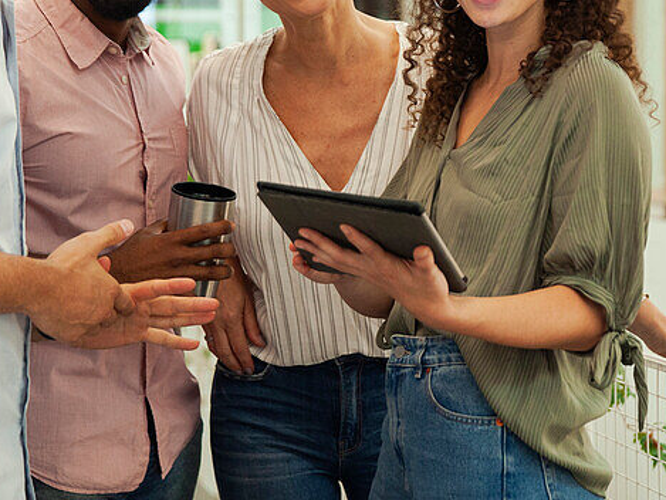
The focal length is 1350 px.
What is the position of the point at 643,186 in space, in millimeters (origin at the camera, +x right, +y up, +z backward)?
(357, 72, -1522)

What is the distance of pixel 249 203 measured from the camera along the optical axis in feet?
6.98

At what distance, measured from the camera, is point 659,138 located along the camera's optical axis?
8.45 m

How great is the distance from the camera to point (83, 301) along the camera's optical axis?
62.8 inches

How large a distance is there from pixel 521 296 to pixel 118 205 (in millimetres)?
771

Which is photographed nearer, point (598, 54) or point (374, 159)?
point (598, 54)

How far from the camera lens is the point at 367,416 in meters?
2.11

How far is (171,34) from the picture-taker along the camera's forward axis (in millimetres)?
18528

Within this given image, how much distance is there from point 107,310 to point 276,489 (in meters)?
0.60

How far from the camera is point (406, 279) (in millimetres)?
1502

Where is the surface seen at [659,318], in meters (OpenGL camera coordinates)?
(0.51, -0.11, -2.08)

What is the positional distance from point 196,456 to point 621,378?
38.0 inches

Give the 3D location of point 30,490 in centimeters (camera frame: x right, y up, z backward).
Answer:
(-36, -29, -170)

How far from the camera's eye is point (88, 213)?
2.03 m

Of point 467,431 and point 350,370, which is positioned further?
point 350,370

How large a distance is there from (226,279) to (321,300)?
152 mm

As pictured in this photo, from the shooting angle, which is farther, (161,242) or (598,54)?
(161,242)

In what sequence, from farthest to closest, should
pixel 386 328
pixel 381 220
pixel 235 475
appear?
1. pixel 235 475
2. pixel 386 328
3. pixel 381 220

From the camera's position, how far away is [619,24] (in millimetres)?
1683

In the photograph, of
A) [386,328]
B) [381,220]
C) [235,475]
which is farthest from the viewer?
[235,475]

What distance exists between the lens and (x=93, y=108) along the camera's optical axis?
205cm

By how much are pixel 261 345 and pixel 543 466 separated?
2.09 ft
